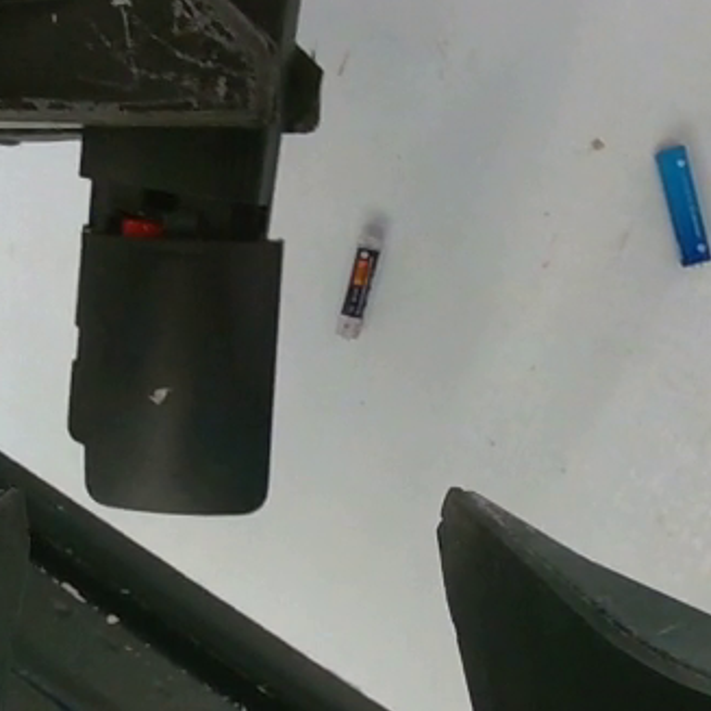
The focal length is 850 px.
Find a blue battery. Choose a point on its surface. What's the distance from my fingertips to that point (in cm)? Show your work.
Where the fingertips would meet: at (230, 508), depth ≈ 14.9 cm
Blue battery: at (675, 166), depth ≈ 30.2 cm
Forward = object depth - fingertip depth = 30.2 - 14.9 = 15.3 cm
Right of the fingertips ≈ 15.8 cm
Down from the fingertips ≈ -10.5 cm
Total distance = √(forward² + right² + down²) = √(15.3² + 15.8² + (-10.5)²) = 24.4 cm
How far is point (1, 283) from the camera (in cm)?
42.2
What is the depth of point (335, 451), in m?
0.372
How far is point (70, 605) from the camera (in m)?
0.433
